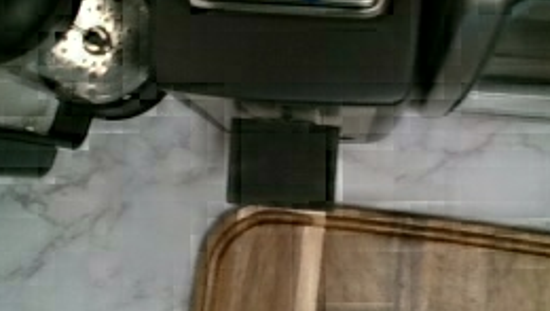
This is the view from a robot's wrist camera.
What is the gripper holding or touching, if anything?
Nothing that can be seen
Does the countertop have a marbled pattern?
Yes, the countertop is pale with grey marble-like veins.
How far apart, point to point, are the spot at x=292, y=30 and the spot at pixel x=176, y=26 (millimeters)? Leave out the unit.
58
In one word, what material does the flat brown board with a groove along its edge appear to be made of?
Wood
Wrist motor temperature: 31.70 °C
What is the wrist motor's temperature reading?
The wrist motor temperature reads 31.70 °C.
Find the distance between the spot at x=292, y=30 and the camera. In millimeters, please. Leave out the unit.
319
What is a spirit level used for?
A spirit level is used to check whether a surface is perfectly horizontal or vertical.
